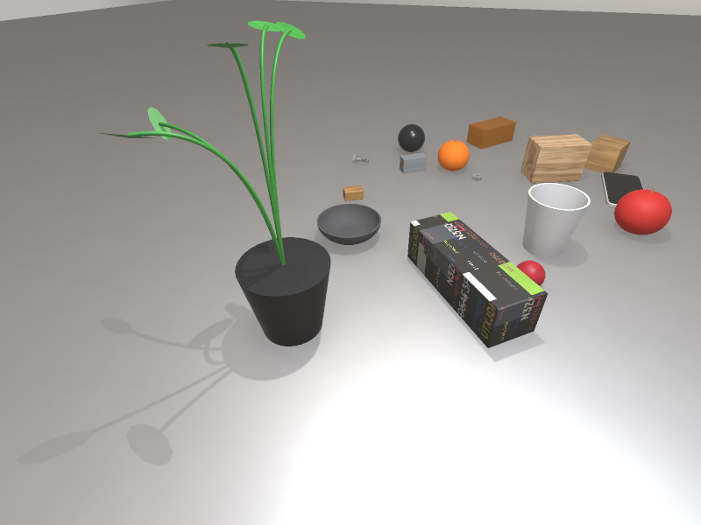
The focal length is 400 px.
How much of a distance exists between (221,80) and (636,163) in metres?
1.472

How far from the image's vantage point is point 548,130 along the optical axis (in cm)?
110.2

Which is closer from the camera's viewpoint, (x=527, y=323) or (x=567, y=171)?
(x=527, y=323)

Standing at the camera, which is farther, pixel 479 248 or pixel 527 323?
pixel 479 248

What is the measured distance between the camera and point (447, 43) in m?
2.131

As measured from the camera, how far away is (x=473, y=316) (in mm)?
525

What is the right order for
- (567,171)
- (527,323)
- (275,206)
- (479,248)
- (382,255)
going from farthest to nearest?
(567,171) → (382,255) → (479,248) → (527,323) → (275,206)

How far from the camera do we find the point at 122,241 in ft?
2.383

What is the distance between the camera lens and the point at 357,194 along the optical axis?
0.817 meters

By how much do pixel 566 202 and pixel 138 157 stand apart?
3.213 ft

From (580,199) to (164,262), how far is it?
68.1 centimetres

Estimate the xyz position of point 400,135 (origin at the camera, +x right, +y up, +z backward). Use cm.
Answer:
(12.1, 31.0, -98.1)

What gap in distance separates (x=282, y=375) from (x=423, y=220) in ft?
1.031

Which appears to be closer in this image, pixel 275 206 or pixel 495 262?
pixel 275 206

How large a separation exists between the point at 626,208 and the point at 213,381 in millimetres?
697

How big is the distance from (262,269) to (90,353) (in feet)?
0.852

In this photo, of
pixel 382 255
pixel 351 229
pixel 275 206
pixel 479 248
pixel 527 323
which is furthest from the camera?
pixel 351 229

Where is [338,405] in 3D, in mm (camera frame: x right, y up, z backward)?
(-13, -162, -455)

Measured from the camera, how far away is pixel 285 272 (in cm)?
47.9

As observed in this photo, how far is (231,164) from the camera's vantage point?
1.290 feet

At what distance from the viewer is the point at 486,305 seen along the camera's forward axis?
0.491 meters

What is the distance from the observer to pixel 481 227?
732 millimetres

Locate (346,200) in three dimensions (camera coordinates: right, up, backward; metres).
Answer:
(-0.008, 0.126, -0.821)
